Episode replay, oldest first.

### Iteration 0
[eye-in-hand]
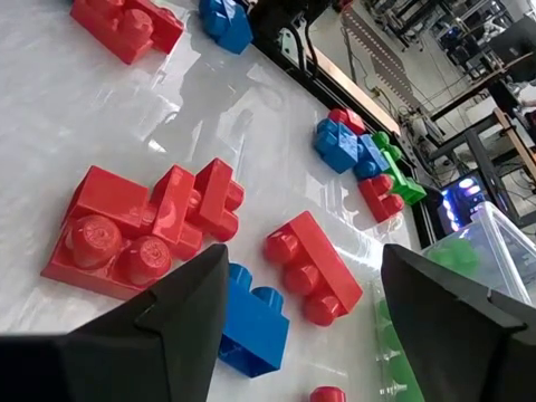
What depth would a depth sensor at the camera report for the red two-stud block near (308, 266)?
Looks like 31.6 cm.
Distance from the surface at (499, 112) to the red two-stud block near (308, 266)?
Roughly 372.0 cm in a straight line.

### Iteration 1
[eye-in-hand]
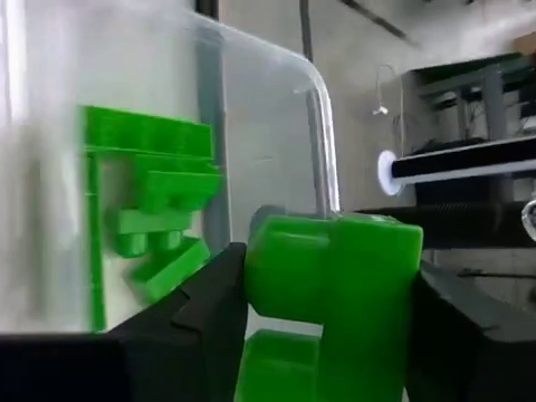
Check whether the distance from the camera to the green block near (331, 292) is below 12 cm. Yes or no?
yes
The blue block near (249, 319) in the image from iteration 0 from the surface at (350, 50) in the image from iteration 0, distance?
I get 376.8 cm.

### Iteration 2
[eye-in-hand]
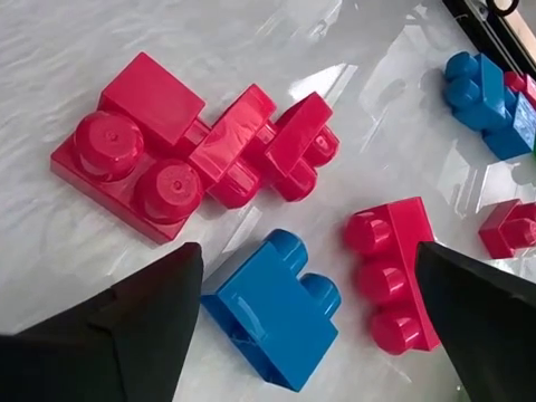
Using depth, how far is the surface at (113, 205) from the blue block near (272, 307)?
~8.9 cm

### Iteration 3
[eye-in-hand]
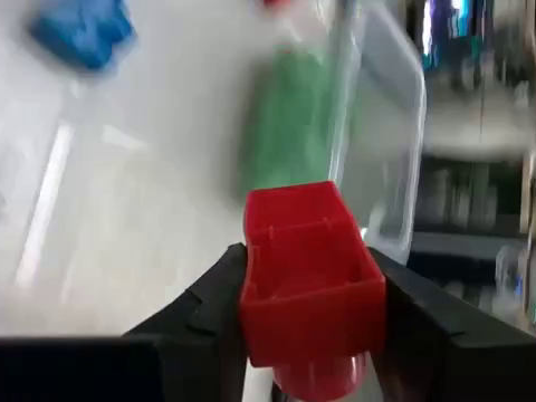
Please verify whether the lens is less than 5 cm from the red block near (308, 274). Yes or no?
no

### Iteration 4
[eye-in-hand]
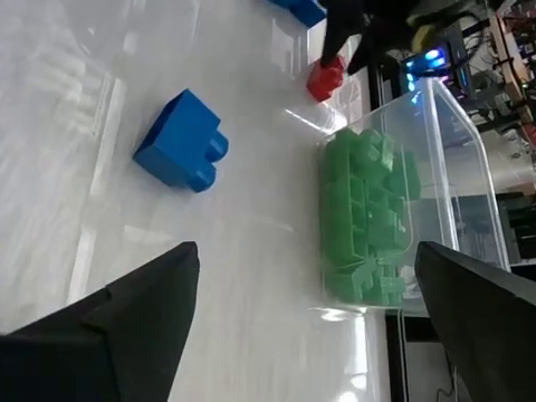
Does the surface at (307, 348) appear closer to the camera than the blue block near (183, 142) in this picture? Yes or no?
no
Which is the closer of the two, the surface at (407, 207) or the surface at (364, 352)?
The surface at (407, 207) is closer to the camera.
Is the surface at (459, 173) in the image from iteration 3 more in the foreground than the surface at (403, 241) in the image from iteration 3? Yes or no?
no
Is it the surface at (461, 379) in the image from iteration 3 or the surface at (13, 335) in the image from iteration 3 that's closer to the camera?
The nearer one is the surface at (461, 379) in the image from iteration 3.
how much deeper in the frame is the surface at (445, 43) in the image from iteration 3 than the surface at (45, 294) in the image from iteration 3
Just about 259.5 cm.
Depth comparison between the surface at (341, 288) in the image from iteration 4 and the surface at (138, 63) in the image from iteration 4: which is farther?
My answer is the surface at (341, 288) in the image from iteration 4.
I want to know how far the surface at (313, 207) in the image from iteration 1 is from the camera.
That's 27.2 cm.
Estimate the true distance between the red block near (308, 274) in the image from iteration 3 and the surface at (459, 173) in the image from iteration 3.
roughly 314.2 cm
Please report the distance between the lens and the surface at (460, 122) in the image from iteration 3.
Looks like 287.5 cm.
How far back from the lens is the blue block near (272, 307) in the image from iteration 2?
17.2 cm, roughly.
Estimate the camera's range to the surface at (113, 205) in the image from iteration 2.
Maybe 16.9 cm.
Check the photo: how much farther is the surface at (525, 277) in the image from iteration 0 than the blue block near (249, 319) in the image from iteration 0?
Close to 16.6 cm.
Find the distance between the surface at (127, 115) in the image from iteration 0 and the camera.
Looks like 30.4 cm.
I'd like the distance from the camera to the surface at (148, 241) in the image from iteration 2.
Maybe 18.2 cm.
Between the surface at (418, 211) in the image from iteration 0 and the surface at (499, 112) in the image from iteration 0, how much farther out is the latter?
The gap is 266.4 cm.
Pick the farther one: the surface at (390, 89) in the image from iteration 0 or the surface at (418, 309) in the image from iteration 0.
The surface at (390, 89) in the image from iteration 0 is farther.
